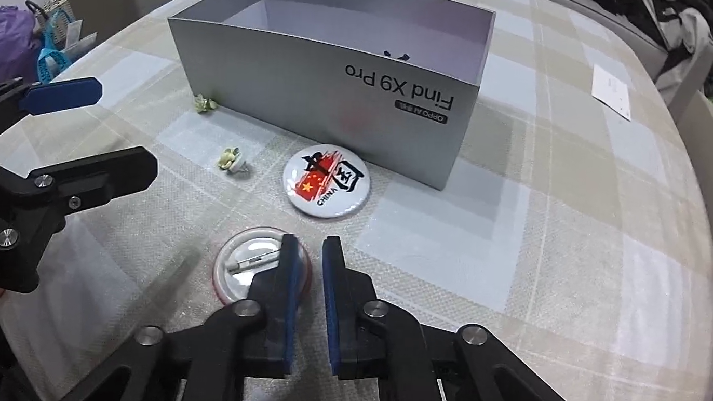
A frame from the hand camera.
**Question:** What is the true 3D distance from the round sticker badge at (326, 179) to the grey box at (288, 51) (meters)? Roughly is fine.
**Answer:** Somewhere around 0.06 meters.

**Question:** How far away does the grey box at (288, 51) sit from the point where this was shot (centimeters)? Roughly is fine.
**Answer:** I'd say 14 centimeters.

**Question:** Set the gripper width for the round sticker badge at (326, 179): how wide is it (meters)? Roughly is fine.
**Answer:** It measures about 0.04 meters.

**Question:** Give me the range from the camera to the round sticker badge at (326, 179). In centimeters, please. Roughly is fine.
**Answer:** The round sticker badge at (326, 179) sits about 15 centimeters away.

